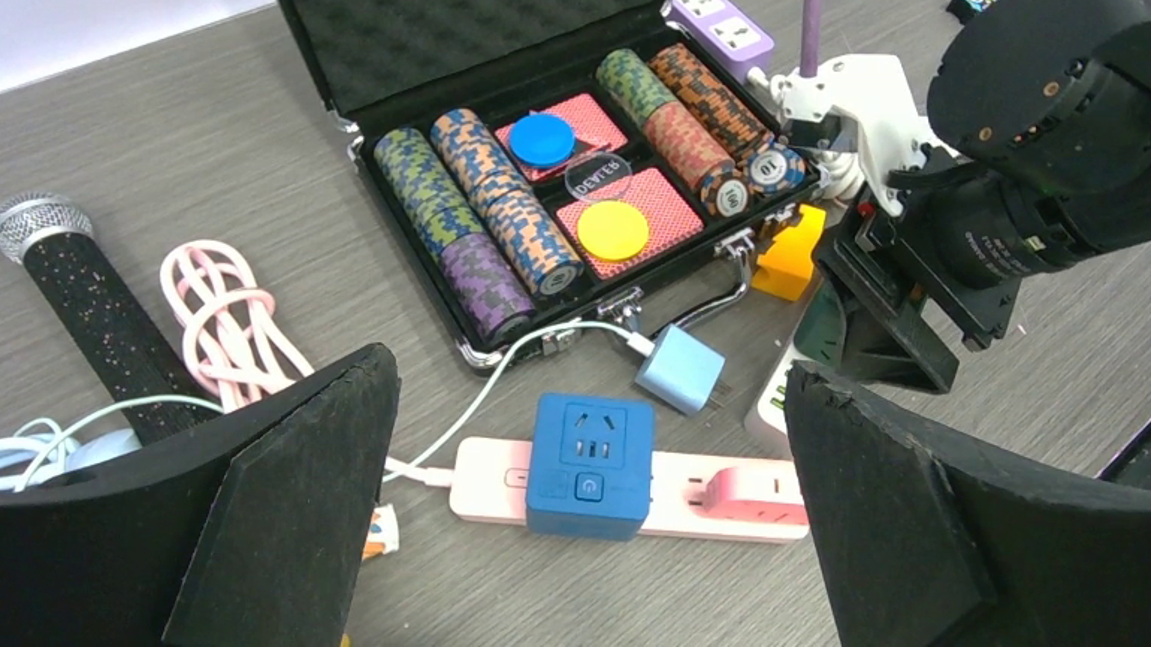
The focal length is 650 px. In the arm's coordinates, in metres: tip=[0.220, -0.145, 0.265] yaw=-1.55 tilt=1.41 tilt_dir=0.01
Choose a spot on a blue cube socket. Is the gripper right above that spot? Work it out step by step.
Blue cube socket: at (589, 446)
Where the gripper would land: (569, 554)
Offset right in the picture ≈ 0.007 m
Offset up in the picture ≈ 0.037 m
Picture right, in the arm's axes = (cos(yaw), sin(yaw)) = (cos(-1.55), sin(-1.55)) = (0.021, -1.000)
Picture up, in the arm's axes = (-sin(yaw), cos(yaw)) = (1.000, 0.021)
Move = offset right × picture right + offset up × picture up = 0.007 × (0.021, -1.000) + 0.037 × (1.000, 0.021) = (0.037, -0.006) m
Goal = tip + move = (0.220, -0.145) + (0.037, -0.006) = (0.257, -0.151) m
Length of the move = √(0.037² + (-0.006)²) = 0.037 m
Lined up (within 0.02 m)? 0.037 ≥ 0.02, so no
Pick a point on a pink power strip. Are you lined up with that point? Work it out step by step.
Pink power strip: at (718, 498)
Where the gripper would land: (569, 554)
Offset right in the picture ≈ 0.073 m
Offset up in the picture ≈ 0.016 m
Picture right, in the arm's axes = (cos(yaw), sin(yaw)) = (cos(-1.55), sin(-1.55)) = (0.021, -1.000)
Picture up, in the arm's axes = (-sin(yaw), cos(yaw)) = (1.000, 0.021)
Move = offset right × picture right + offset up × picture up = 0.073 × (0.021, -1.000) + 0.016 × (1.000, 0.021) = (0.018, -0.073) m
Goal = tip + move = (0.220, -0.145) + (0.018, -0.073) = (0.238, -0.218) m
Length of the move = √(0.018² + (-0.073)²) = 0.075 m
Lined up (within 0.02 m)? 0.075 ≥ 0.02, so no
